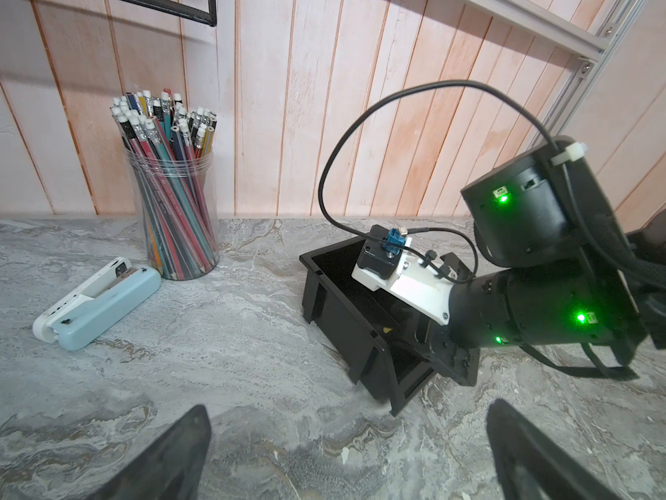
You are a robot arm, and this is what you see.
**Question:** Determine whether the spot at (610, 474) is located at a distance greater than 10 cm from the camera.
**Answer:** yes

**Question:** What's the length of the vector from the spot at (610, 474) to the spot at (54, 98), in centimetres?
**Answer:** 76.5 cm

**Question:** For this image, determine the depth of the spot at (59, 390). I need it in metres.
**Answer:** 0.255 m

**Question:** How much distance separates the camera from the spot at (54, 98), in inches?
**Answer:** 14.6 in

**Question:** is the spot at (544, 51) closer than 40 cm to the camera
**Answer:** no

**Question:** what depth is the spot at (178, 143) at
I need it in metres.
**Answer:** 0.277 m

